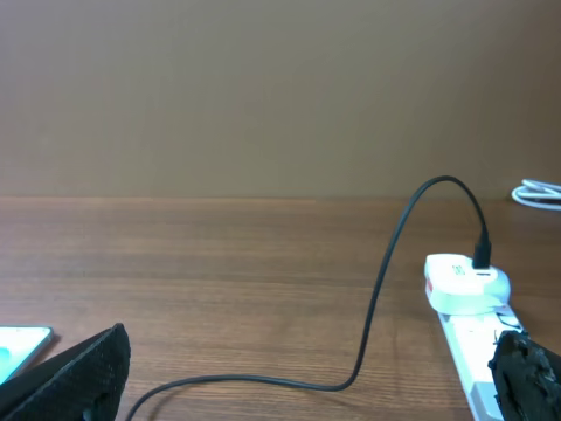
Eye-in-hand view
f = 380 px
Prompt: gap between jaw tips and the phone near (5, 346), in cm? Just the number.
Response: 37.3

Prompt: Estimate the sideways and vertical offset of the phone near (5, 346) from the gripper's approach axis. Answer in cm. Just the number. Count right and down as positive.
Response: (-27.4, 17.9)

